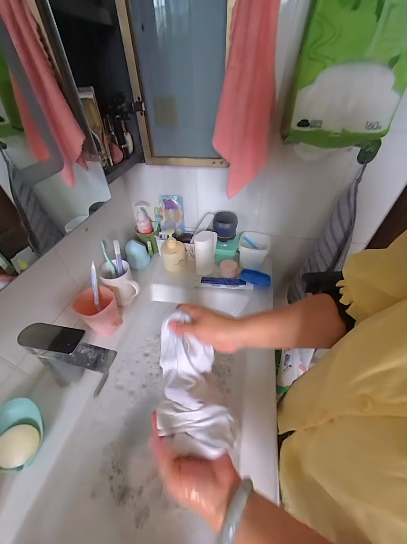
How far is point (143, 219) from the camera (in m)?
0.703
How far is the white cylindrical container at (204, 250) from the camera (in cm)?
66.7
